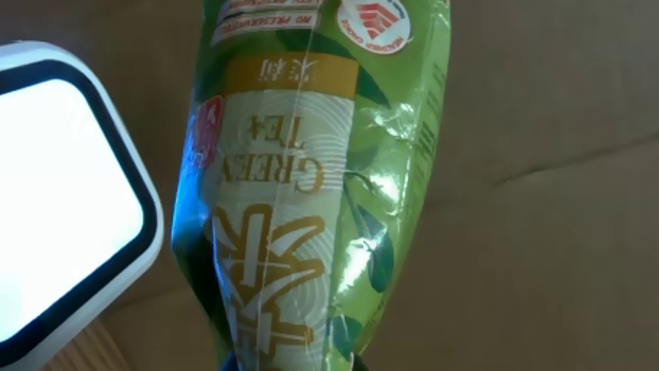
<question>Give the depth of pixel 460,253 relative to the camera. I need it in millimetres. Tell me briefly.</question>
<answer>Pixel 460,253 sits 267 mm from the camera.</answer>
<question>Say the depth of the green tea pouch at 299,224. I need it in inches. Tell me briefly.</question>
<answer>The distance between the lens and the green tea pouch at 299,224 is 3.1 in.</answer>
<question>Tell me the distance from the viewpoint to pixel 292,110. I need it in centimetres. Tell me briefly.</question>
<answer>The camera sees pixel 292,110 at a depth of 8.8 cm.</answer>
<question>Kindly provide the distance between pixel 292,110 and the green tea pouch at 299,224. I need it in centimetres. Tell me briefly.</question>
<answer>Measured point to point, pixel 292,110 and the green tea pouch at 299,224 are 2.2 cm apart.</answer>
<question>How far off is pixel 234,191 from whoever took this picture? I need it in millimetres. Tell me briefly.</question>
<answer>In camera coordinates, pixel 234,191 has a depth of 82 mm.</answer>
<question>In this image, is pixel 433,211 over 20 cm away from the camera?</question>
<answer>yes</answer>
